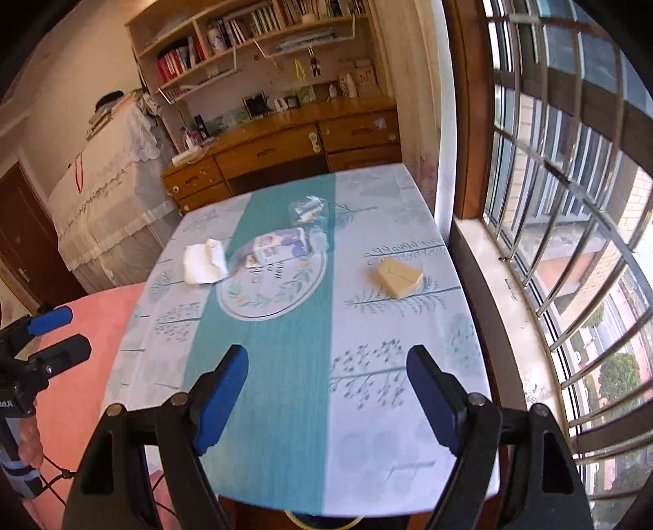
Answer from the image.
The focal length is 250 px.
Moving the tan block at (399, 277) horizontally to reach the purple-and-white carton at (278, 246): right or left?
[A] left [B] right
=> A
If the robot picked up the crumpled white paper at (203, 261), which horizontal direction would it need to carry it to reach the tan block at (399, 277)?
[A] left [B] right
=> B
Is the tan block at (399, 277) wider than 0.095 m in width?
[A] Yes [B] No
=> B
